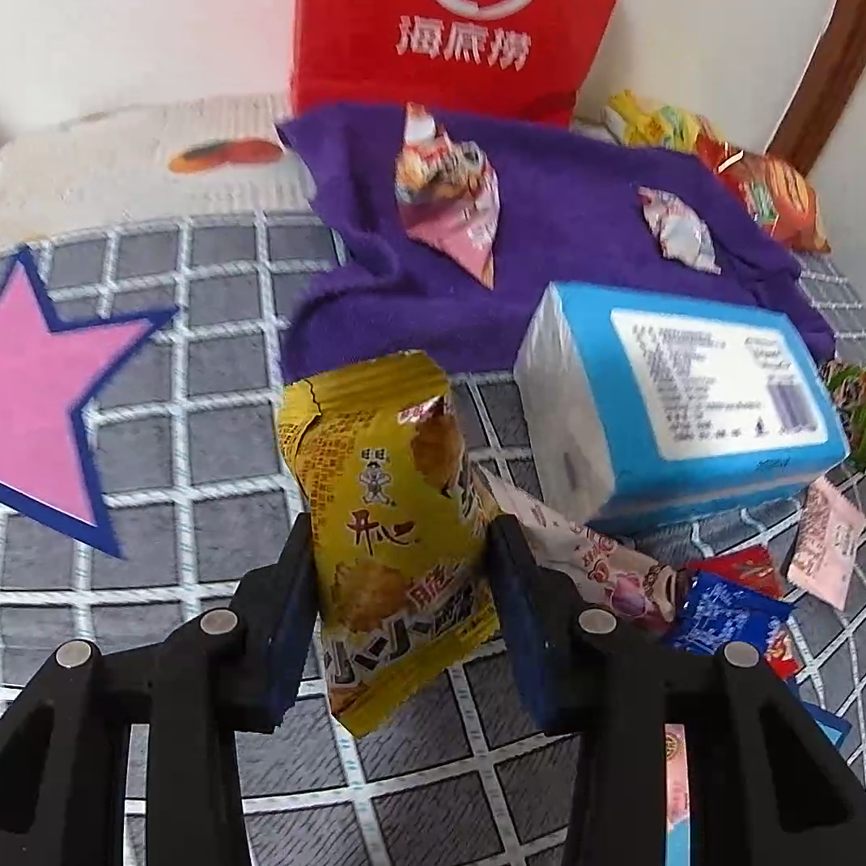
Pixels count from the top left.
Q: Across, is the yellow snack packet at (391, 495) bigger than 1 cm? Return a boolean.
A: true
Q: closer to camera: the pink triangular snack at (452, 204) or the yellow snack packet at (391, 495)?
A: Should be the yellow snack packet.
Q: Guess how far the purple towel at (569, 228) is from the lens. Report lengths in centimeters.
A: About 30.1 cm.
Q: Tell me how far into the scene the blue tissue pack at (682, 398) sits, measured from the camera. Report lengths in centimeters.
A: Around 16.0 cm.
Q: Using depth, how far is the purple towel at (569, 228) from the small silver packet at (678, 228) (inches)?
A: Estimated: 3.4 in.
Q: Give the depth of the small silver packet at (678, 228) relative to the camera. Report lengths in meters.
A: 0.298 m or so.
